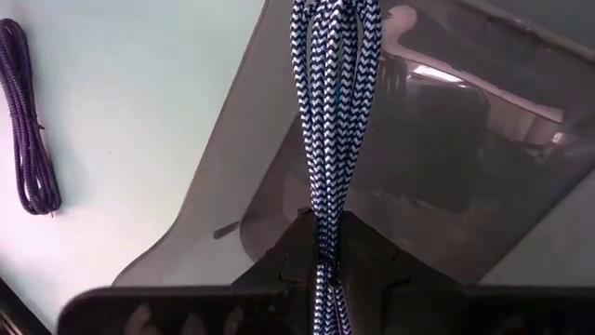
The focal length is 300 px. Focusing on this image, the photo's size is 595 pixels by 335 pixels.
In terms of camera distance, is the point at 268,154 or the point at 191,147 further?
the point at 191,147

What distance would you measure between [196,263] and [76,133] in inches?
6.57

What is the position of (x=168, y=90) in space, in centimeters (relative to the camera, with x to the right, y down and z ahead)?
(-9.3, -5.6, 21.2)

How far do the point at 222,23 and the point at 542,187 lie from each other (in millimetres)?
189

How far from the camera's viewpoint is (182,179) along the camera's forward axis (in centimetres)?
21.9

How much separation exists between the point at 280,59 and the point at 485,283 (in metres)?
0.155

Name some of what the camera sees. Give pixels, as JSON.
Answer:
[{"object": "blue-and-white braided cable", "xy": [332, 111]}]

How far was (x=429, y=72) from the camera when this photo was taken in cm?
13.7

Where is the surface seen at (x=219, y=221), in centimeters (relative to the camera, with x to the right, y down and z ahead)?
(-5.4, 3.5, 20.5)

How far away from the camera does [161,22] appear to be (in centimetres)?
20.5

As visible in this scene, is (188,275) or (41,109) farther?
(41,109)

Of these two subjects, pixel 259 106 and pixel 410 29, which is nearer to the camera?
pixel 410 29

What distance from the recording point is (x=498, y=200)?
0.445 feet

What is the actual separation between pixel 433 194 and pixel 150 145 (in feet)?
0.655

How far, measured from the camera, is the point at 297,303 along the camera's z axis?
0.035 metres

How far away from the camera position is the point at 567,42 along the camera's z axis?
0.118 metres

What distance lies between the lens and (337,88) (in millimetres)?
92

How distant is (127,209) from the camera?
252 millimetres
